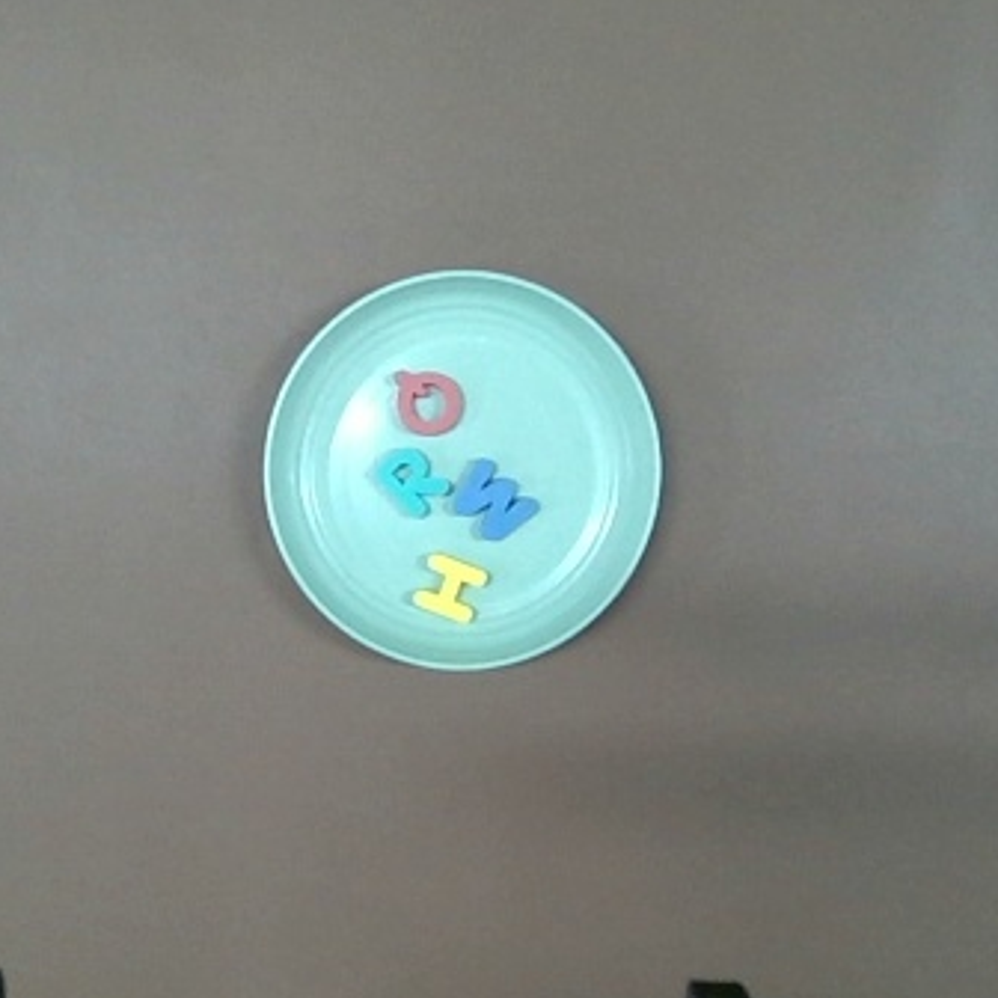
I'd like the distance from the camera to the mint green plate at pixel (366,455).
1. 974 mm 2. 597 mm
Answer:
2
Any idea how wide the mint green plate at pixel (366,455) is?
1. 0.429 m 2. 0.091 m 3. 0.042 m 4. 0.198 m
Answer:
4
